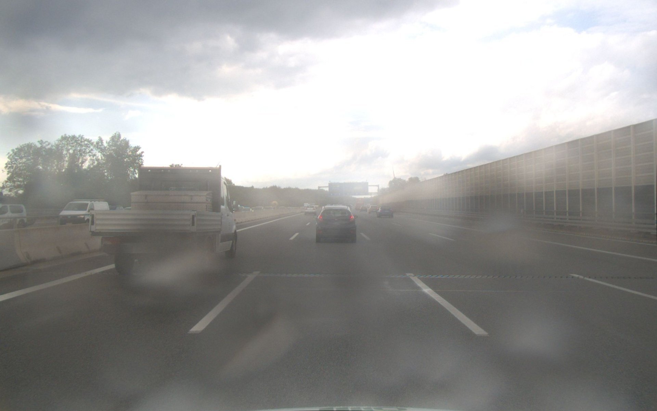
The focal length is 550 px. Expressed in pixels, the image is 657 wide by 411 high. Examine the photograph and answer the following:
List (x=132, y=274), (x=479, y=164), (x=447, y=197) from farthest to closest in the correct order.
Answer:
(x=447, y=197) → (x=479, y=164) → (x=132, y=274)

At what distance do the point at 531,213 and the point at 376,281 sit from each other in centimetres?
3238

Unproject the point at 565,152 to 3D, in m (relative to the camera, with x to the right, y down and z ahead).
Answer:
(15.62, -3.16, 37.33)

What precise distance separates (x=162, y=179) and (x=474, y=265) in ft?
25.4

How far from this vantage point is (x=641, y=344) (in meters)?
6.14

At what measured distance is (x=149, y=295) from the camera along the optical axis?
30.6 ft

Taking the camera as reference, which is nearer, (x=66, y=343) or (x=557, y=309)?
(x=66, y=343)

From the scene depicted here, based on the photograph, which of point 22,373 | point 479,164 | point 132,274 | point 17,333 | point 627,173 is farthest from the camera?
point 479,164

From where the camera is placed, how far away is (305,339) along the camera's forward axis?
635cm

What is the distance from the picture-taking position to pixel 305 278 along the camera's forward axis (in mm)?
11426

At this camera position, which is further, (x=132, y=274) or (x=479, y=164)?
(x=479, y=164)

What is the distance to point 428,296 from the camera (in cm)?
925

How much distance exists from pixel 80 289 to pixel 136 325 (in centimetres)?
344

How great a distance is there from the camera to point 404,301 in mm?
8833

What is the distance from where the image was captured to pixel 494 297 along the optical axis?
922 cm

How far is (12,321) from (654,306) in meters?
9.24

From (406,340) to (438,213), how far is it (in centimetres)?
7170

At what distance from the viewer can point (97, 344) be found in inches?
240

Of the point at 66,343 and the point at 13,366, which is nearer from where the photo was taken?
the point at 13,366

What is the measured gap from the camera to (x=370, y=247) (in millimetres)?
19634

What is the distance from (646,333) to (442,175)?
7306cm

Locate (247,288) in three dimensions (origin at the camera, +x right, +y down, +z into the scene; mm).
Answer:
(-1569, 1501, 10063)

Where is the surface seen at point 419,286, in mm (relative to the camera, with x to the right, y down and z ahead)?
(1600, 1516, 10376)
